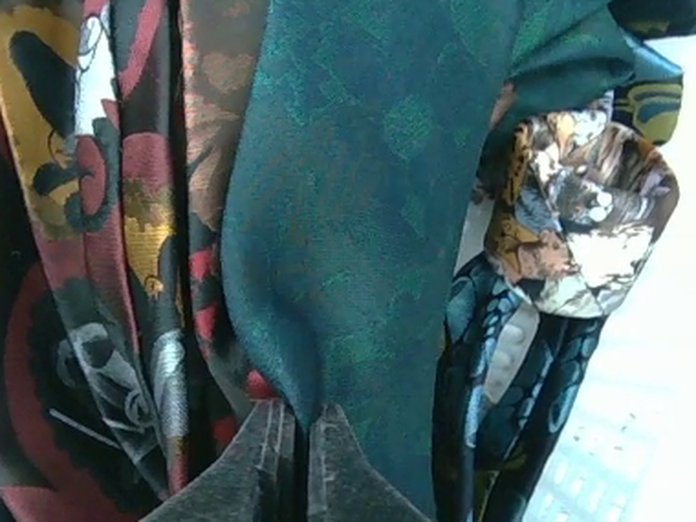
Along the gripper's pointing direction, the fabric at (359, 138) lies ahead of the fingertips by 3.8 cm.
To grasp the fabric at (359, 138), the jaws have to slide right.
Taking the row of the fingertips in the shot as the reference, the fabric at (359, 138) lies above it.
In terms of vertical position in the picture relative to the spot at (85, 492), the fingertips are further up.
